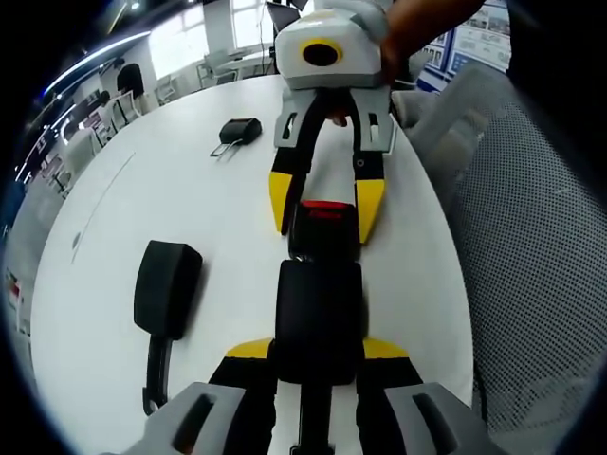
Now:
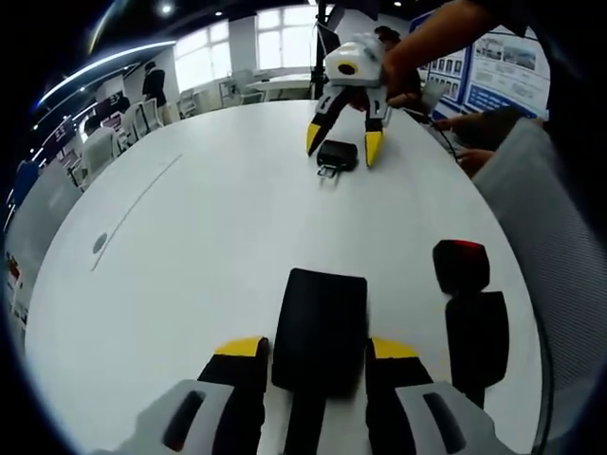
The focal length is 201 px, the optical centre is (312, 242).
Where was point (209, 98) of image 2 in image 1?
[187, 81]
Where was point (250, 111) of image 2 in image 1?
[203, 95]
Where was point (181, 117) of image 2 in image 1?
[160, 103]
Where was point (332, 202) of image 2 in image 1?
[221, 173]
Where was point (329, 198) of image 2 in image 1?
[220, 170]
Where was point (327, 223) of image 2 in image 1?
[209, 192]
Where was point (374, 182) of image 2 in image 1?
[270, 147]
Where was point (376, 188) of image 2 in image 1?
[269, 152]
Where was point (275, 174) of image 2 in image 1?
[190, 156]
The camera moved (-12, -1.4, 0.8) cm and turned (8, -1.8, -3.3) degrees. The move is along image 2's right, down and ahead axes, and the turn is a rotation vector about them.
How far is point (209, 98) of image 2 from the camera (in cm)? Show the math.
In image 1: (187, 81)
Lens distortion: too large to triangulate
Estimated depth: about 315.4 cm
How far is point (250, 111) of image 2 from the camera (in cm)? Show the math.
In image 1: (203, 95)
Lens distortion: too large to triangulate
Estimated depth: about 52.9 cm
